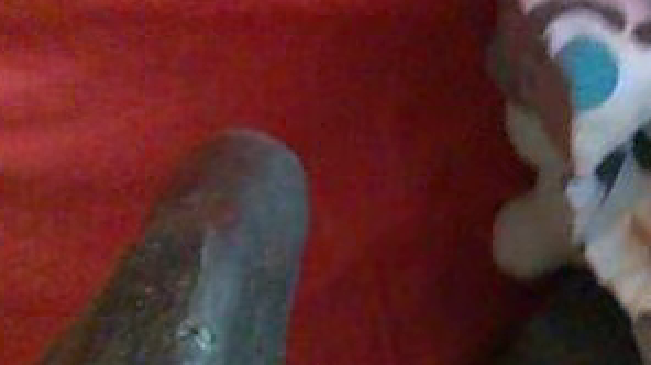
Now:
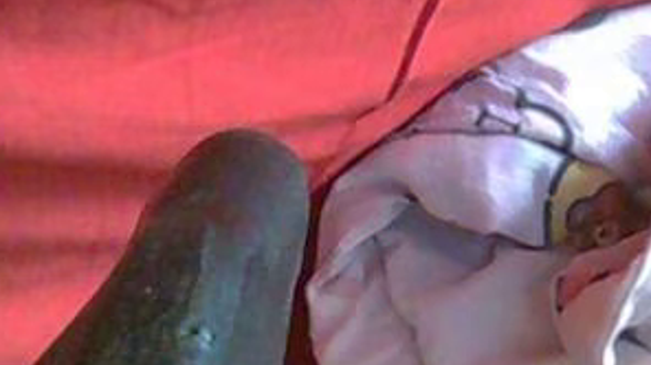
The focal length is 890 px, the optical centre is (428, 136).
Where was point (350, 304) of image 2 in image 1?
out of view
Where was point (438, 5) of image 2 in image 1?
out of view
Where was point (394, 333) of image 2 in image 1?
out of view
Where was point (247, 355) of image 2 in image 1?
on the gripper
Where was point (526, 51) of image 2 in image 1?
out of view
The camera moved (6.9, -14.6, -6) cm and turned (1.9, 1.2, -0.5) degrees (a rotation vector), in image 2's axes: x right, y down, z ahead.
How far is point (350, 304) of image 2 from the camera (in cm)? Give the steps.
Same point in image 1: out of view, so can't triangulate
Depth by eye ~ 39.1 cm
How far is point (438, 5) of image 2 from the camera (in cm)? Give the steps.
Same point in image 1: out of view, so can't triangulate
Depth by eye ~ 26.4 cm
